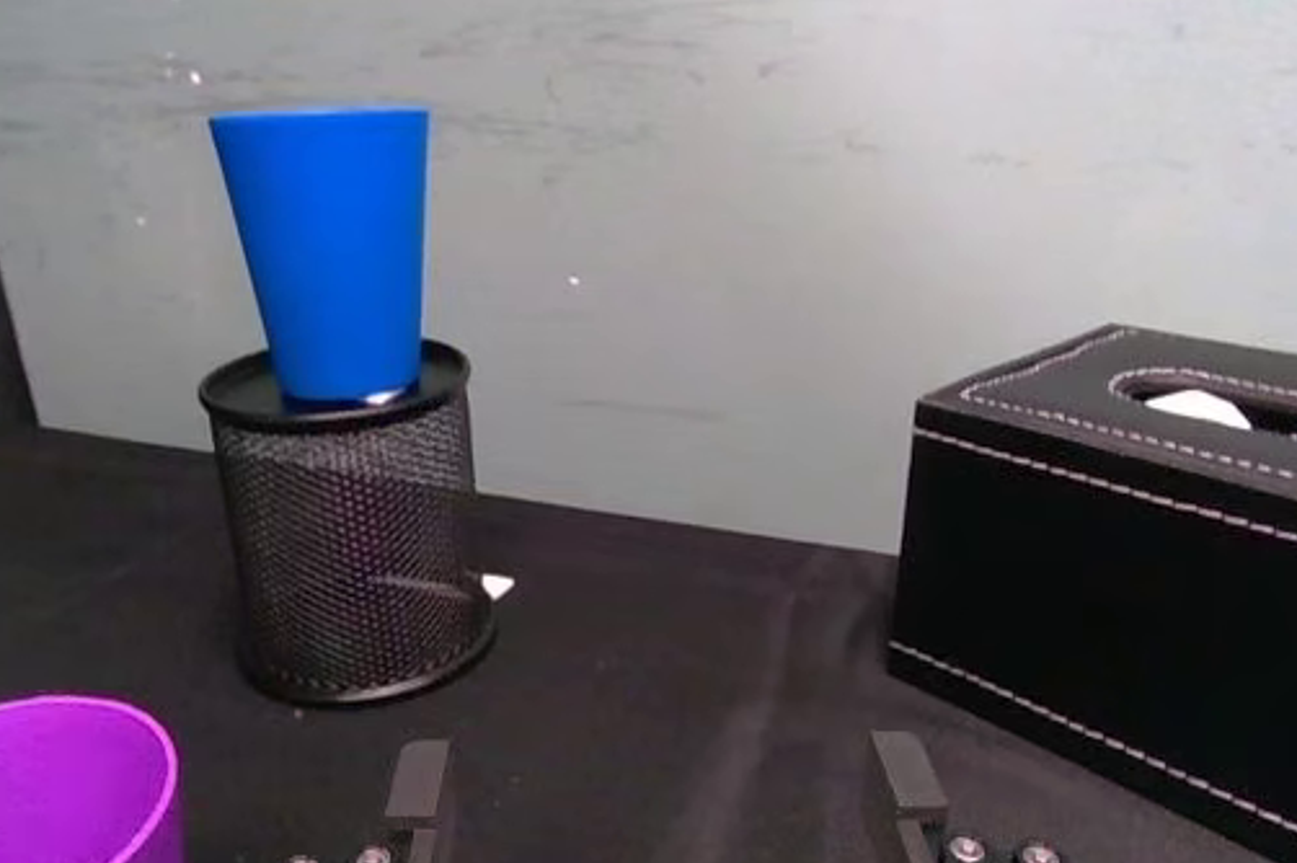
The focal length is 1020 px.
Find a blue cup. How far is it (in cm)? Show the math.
Position in the image: (324, 184)
Opposite edges: (246, 254), (422, 254)
Size in the image = 422 - 246 = 176 px
Real size ≈ 5.0 cm
Depth = focal length · real size / size in the image = 1020 · 5.0 / 176 = 29.0 cm
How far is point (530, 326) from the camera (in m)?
0.748
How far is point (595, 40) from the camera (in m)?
0.653
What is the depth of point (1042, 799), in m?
0.273
